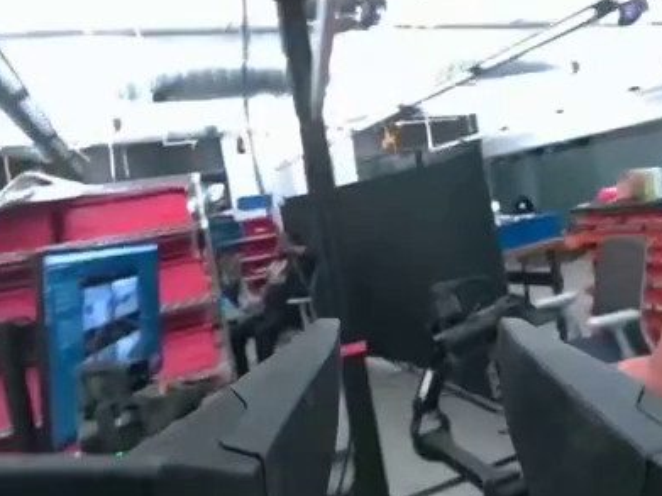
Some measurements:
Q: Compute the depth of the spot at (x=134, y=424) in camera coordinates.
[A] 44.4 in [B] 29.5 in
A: B
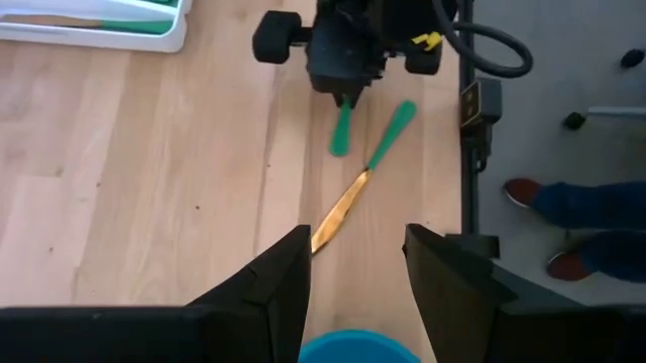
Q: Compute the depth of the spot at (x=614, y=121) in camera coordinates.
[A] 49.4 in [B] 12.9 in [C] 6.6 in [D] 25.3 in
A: A
